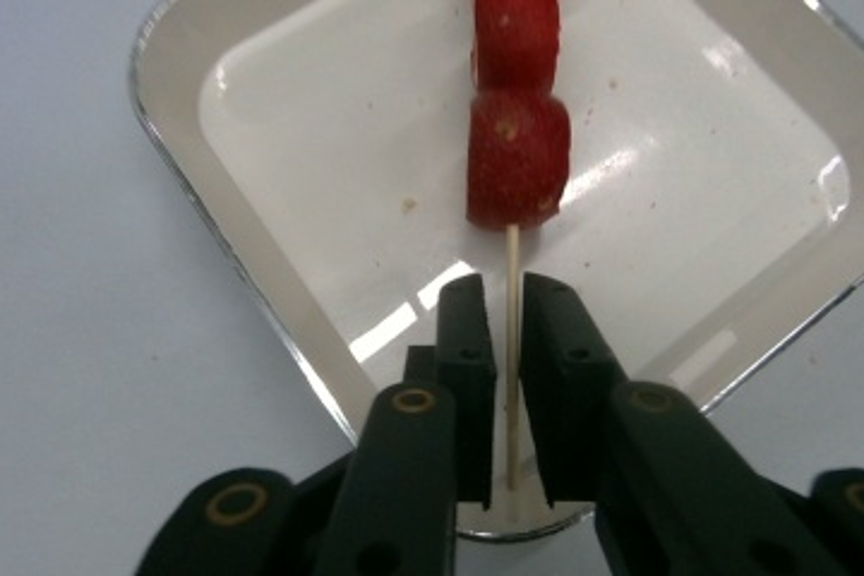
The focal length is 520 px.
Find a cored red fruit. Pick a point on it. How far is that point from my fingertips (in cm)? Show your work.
Where the fingertips would meet: at (493, 322), depth ≈ 11.4 cm
Cored red fruit: at (517, 154), depth ≈ 9.0 cm
Forward = object depth - fingertip depth = 9.0 - 11.4 = -2.4 cm
Right of the fingertips ≈ 0.2 cm
Down from the fingertips ≈ -3.0 cm
Straight-line distance = √(forward² + right² + down²) = √((-2.4)² + 0.2² + (-3.0)²) = 3.8 cm
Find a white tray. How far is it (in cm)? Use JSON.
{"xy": [754, 186], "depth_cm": 13.4}
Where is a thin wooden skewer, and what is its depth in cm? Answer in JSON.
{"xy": [514, 226], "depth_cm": 9.7}
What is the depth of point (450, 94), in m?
0.14
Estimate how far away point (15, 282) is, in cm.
12.5
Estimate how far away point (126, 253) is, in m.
0.13
